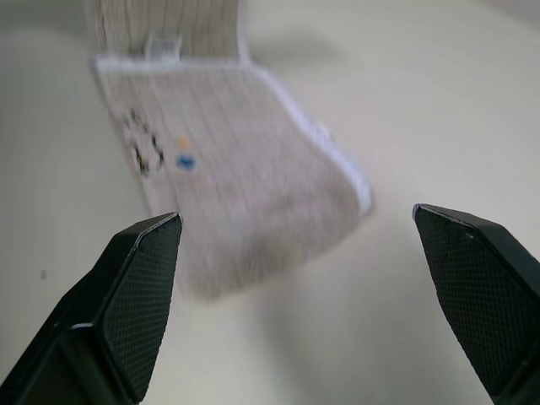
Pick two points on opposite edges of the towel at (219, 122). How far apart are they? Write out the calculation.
Real span ≈ 13.8 cm
Edges: (128, 161), (287, 93)
Span in the image = sqrt((287 - 128)^2 + (161 - 93)^2) = 173 px
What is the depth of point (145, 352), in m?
0.07
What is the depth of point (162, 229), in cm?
8.5
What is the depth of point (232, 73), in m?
0.29
